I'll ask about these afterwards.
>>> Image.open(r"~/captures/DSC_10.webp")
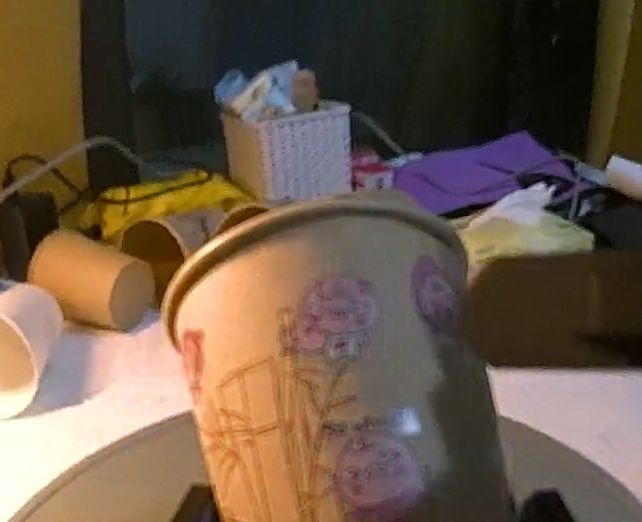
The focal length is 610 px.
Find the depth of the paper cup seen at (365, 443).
~0.098 meters
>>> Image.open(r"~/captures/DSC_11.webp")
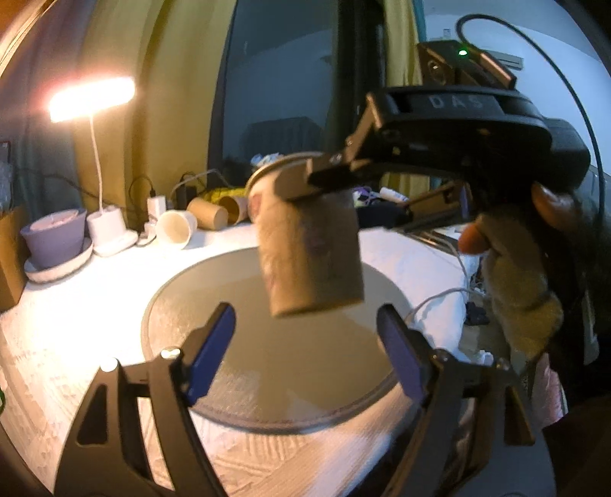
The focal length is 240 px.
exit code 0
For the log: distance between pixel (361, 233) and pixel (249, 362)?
~0.378 meters
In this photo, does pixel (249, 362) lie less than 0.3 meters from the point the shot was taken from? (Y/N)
Y
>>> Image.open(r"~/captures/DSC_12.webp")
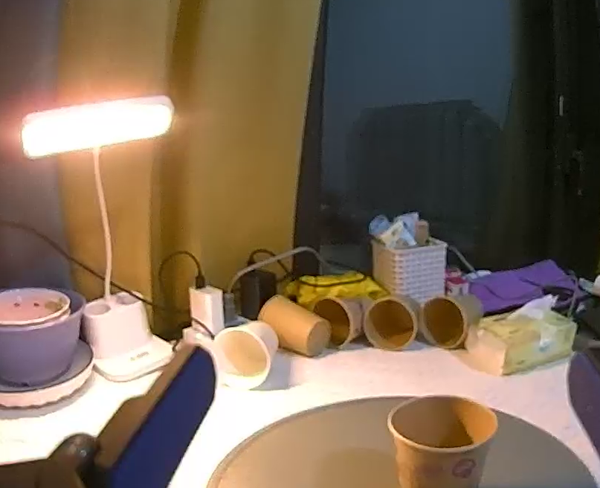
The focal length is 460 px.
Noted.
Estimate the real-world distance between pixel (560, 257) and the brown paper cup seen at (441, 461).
~1.114 meters
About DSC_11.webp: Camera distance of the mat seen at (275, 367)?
~0.174 meters
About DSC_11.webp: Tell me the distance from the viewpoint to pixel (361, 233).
~0.490 meters
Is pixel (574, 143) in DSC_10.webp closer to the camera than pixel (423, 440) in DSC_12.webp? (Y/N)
N
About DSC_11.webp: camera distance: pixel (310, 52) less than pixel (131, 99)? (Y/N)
N
